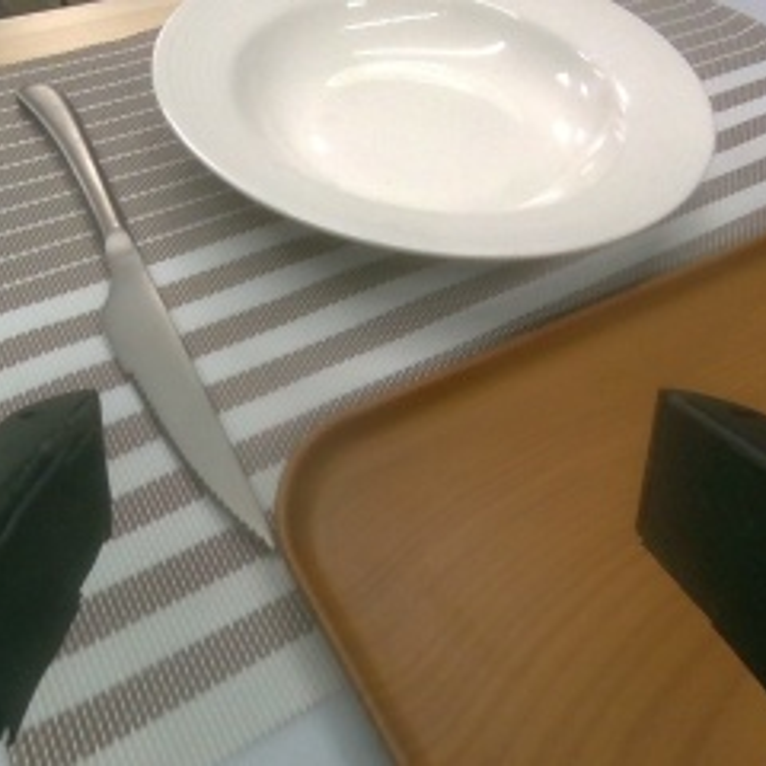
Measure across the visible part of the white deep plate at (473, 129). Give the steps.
Actual span ≈ 19.3 cm
Edges: (177, 129), (713, 129)
Span in pixels = 713 - 177 = 536 px
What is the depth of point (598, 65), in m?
0.29
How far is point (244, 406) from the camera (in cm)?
20.7
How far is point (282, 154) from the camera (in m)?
0.26
